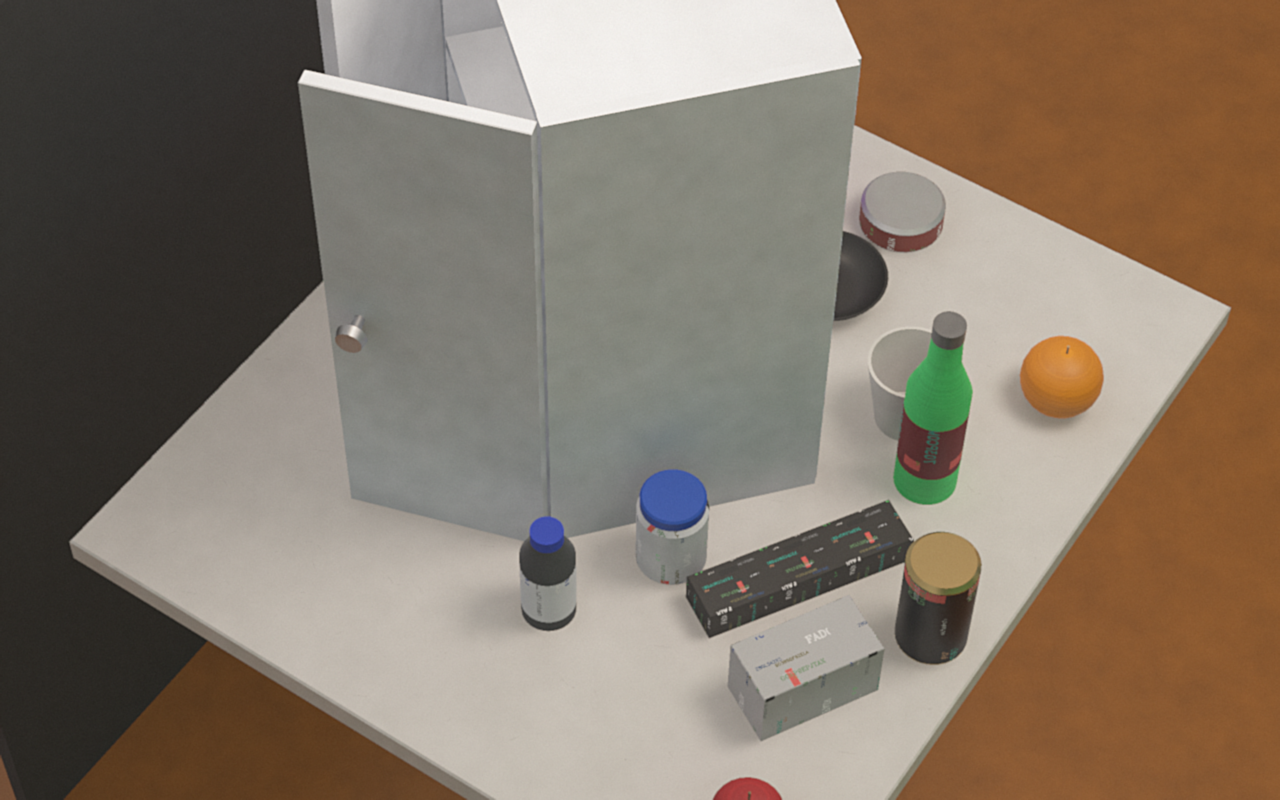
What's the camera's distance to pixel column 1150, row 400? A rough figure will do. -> The camera's distance to pixel column 1150, row 400 comes out to 9 feet.
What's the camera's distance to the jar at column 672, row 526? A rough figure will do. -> The camera's distance to the jar at column 672, row 526 comes out to 8 feet.
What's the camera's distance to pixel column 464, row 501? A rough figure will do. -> The camera's distance to pixel column 464, row 501 comes out to 8 feet.
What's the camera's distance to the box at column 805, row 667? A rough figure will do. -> The camera's distance to the box at column 805, row 667 comes out to 8 feet.
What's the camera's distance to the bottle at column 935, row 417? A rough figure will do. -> The camera's distance to the bottle at column 935, row 417 comes out to 8 feet.
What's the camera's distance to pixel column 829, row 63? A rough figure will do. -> The camera's distance to pixel column 829, row 63 comes out to 7 feet.
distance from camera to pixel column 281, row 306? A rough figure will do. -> Pixel column 281, row 306 appears at a camera distance of 10 feet.
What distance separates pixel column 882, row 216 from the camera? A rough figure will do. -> The camera is separated from pixel column 882, row 216 by 9 feet.
